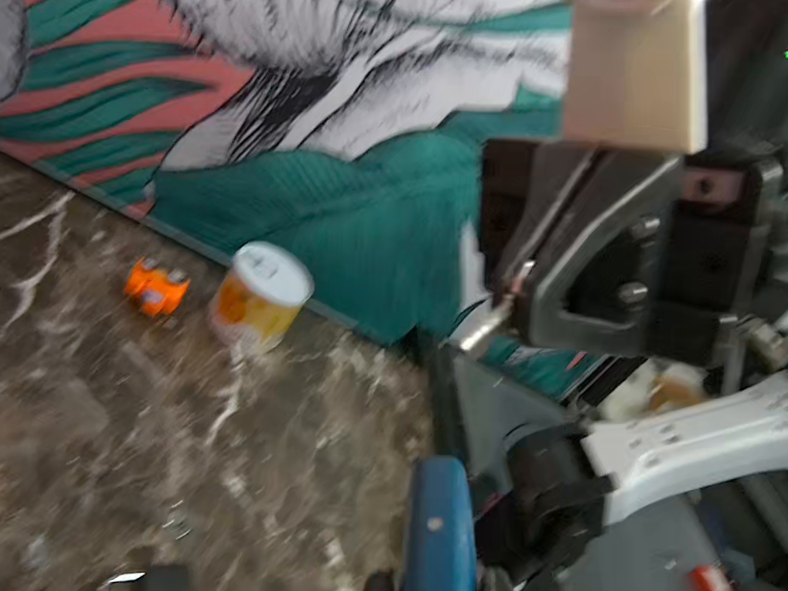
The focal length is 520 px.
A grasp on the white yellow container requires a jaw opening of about 6.6 cm.
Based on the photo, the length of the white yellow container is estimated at 9.5 cm.
